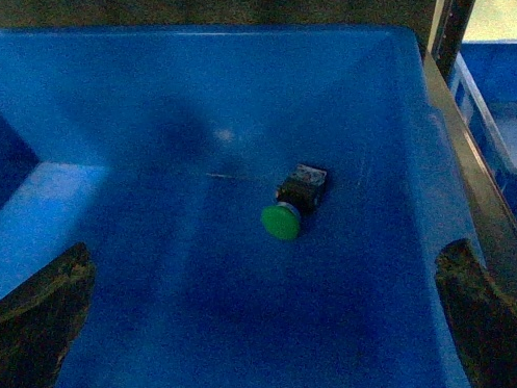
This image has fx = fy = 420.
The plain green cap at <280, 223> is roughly 3.5 centimeters across.
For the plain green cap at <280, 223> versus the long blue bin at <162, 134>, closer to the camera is the plain green cap.
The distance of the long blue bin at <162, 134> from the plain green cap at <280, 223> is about 14.9 centimeters.
